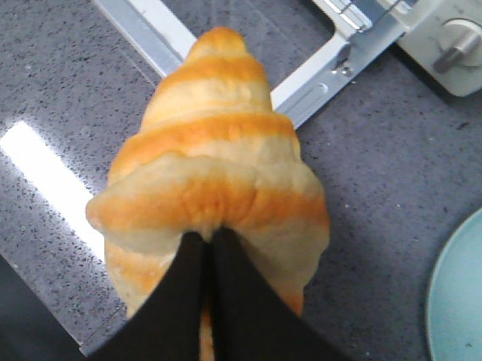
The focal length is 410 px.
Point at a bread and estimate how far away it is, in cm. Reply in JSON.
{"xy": [211, 161], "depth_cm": 12.0}
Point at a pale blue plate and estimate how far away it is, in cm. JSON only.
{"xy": [454, 299], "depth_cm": 31.4}
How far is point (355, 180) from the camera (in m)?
0.334
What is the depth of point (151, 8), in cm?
31.6
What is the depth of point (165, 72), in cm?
30.5
